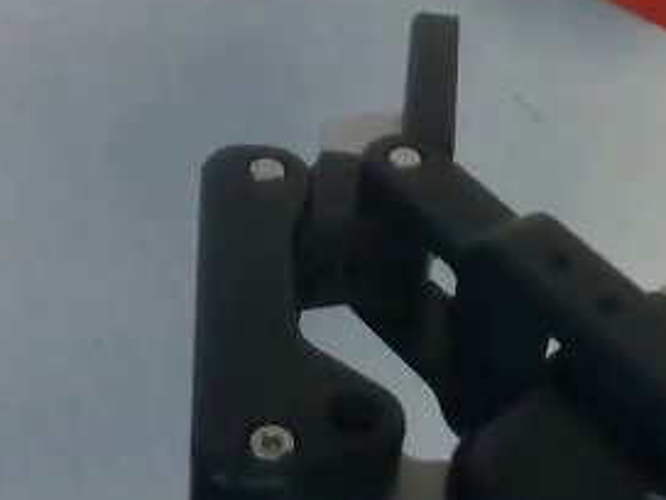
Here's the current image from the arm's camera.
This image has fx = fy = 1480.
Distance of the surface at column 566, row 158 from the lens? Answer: Looks like 14.9 in.
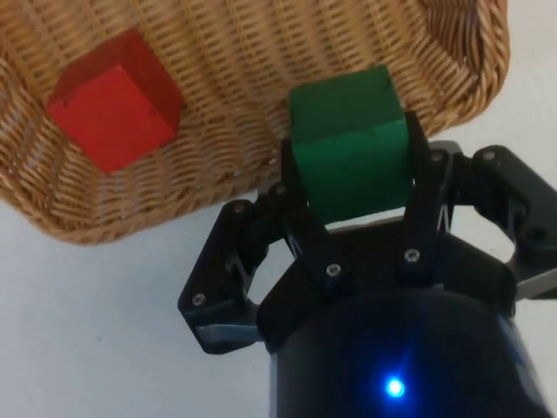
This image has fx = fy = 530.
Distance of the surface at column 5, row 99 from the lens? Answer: Looks like 12.3 in.
